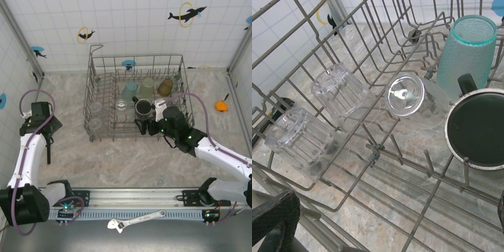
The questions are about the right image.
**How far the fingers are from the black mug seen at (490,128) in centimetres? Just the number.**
13.3

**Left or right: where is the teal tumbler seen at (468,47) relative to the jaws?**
right

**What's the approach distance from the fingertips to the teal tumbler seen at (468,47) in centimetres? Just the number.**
18.9

